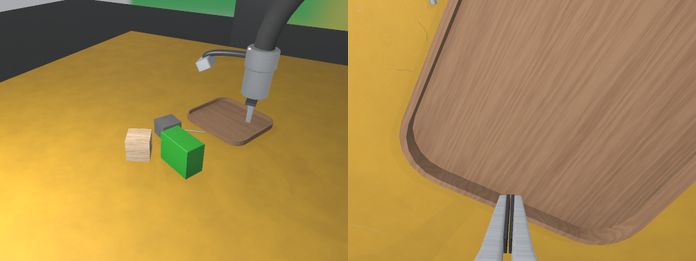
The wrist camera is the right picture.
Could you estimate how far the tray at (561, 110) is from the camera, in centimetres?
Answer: 16.4 centimeters.
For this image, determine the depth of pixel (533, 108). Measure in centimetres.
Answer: 16.4 centimeters.
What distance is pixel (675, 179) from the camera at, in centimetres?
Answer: 18.3 centimeters.
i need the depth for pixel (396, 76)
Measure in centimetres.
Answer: 16.0 centimeters.
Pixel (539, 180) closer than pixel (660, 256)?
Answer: Yes.
